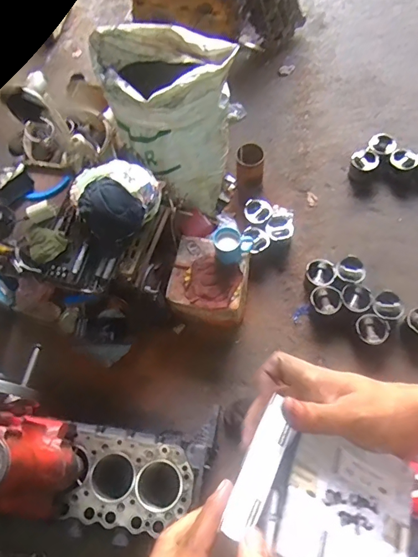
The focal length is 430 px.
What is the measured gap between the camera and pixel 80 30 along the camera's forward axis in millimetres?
2022

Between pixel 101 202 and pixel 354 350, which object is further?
pixel 354 350

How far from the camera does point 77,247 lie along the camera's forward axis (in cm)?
109.9

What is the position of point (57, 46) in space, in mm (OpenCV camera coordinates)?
(-710, -1090, 1994)

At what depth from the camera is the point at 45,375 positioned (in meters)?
1.345

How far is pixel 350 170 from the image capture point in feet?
5.096

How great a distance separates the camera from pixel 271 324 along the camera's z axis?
4.448ft

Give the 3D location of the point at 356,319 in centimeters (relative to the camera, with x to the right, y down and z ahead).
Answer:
(44.5, 12.3, 128.7)

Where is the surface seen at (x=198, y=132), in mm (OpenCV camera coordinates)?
(-33, -465, 1355)

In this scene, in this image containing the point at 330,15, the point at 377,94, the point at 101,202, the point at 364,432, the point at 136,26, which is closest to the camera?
the point at 364,432

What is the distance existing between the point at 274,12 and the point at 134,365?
4.951 feet

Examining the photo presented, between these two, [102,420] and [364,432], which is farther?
[102,420]

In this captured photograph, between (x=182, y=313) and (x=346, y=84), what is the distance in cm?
121.6

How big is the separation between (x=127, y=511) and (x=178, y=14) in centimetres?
192.1

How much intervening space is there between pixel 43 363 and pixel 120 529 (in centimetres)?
61.6

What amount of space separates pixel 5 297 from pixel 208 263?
2.371ft

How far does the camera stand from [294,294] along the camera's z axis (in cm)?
141.7

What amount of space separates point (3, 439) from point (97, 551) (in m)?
0.699

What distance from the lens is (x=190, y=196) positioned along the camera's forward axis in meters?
1.470

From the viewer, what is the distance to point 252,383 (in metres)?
1.289

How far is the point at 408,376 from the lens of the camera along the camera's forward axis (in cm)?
121.3

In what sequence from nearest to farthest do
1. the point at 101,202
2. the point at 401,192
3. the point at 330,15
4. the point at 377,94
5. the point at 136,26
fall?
the point at 101,202
the point at 136,26
the point at 401,192
the point at 377,94
the point at 330,15

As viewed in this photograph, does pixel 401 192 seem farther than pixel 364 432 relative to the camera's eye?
Yes
